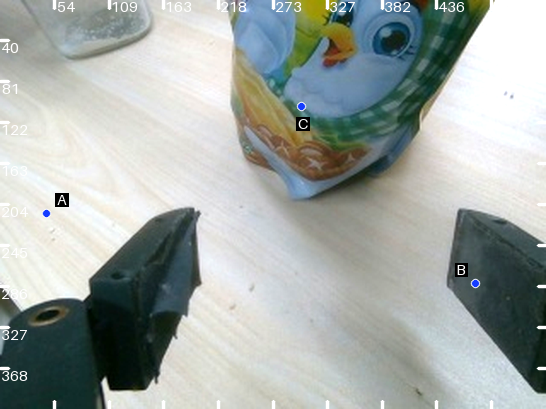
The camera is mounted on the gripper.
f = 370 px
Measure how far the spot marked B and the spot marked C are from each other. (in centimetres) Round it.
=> 7 centimetres
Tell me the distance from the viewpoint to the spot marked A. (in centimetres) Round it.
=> 18 centimetres
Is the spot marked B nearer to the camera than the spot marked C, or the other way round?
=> the spot marked B
